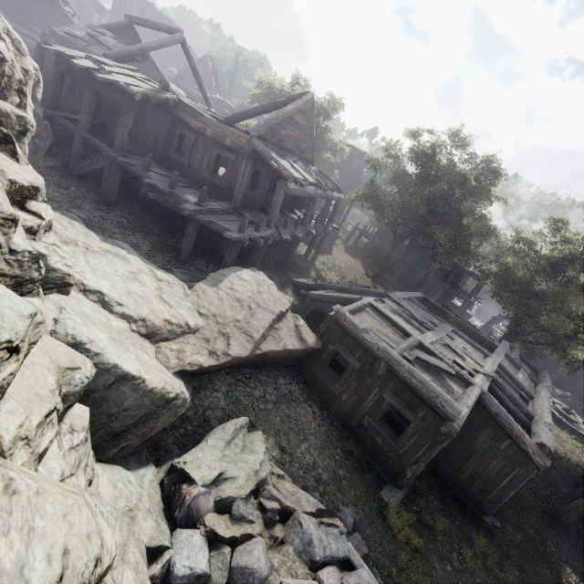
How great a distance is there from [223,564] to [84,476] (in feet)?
8.31

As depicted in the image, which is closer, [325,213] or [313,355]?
[313,355]

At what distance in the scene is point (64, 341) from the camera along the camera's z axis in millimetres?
4348

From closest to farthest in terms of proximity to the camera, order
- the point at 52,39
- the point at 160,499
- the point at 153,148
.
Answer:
the point at 160,499 → the point at 153,148 → the point at 52,39

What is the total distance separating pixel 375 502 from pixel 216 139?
48.6ft

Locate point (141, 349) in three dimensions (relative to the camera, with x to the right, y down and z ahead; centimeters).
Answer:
(-303, 115, 590)

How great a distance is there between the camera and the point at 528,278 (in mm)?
16500

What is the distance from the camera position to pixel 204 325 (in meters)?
7.56

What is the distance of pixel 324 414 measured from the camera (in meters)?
9.55

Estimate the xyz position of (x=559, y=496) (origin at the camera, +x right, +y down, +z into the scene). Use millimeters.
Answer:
(11694, 8945, 12750)

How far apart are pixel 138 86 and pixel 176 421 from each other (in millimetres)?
13839

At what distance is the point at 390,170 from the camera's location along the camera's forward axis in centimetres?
1958

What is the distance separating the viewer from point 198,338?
23.6 ft

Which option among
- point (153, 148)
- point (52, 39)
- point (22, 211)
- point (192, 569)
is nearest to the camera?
point (192, 569)

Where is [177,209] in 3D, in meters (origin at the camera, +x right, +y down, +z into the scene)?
(-4.71, -3.39, 12.00)

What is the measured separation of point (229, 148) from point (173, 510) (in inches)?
517

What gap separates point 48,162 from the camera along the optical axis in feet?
45.6

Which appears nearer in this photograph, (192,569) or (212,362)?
(192,569)

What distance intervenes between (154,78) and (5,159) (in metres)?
23.9

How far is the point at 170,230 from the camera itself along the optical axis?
14648 mm

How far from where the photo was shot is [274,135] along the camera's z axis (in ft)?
47.4

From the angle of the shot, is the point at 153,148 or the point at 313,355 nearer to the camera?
the point at 313,355

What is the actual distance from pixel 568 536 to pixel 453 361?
795 centimetres
